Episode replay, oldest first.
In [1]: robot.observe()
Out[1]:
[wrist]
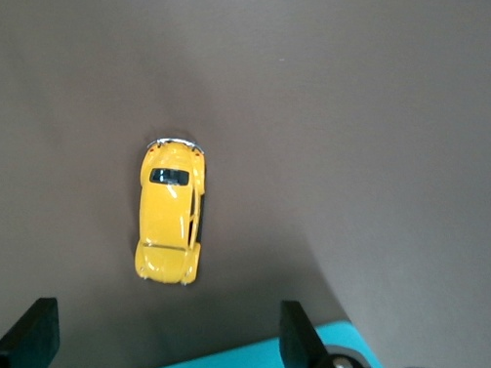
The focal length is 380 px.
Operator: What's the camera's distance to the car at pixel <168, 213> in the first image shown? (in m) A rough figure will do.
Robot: 0.25 metres
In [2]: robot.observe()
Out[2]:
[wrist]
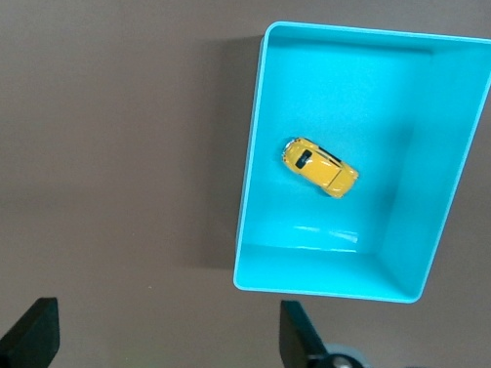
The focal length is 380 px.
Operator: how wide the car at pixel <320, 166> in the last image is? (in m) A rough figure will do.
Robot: 0.04 metres
